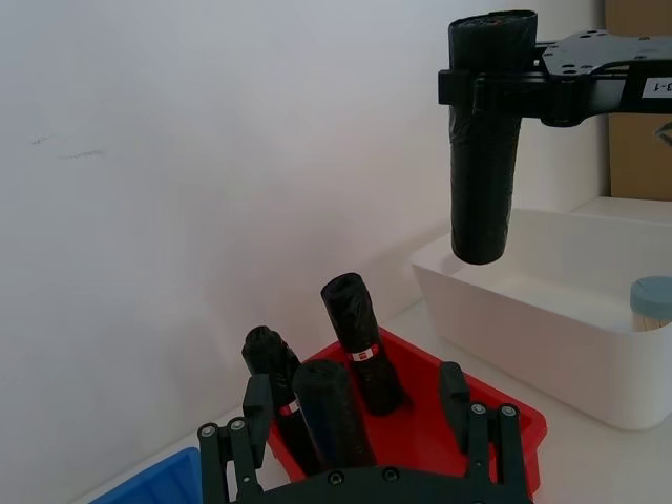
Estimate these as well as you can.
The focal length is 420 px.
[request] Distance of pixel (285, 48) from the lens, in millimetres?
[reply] 492 mm
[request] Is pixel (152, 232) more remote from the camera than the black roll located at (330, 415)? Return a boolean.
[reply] true
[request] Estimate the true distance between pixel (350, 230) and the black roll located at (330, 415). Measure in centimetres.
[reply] 33.4 cm
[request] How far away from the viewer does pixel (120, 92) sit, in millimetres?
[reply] 419 mm
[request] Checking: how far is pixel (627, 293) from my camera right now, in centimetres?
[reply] 49.1 cm
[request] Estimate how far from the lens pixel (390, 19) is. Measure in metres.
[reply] 0.551 m
